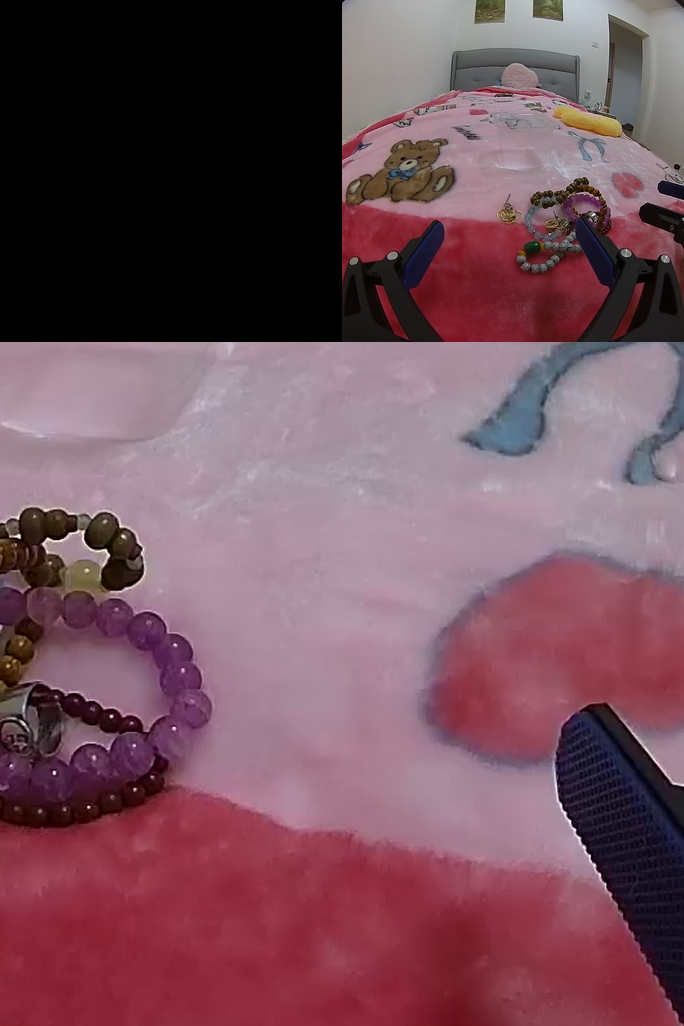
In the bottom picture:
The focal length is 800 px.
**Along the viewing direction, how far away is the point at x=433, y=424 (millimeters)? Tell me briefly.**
The depth of the point at x=433, y=424 is 277mm.

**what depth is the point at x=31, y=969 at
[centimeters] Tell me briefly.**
The point at x=31, y=969 has a depth from the camera of 13.5cm.

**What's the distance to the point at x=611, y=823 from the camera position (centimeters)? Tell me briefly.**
The range from the camera to the point at x=611, y=823 is 10.2cm.

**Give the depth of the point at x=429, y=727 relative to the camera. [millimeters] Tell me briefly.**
The point at x=429, y=727 is at a depth of 182mm.

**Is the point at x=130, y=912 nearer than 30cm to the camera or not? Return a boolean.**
true

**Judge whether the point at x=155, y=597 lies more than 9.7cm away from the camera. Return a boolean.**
true

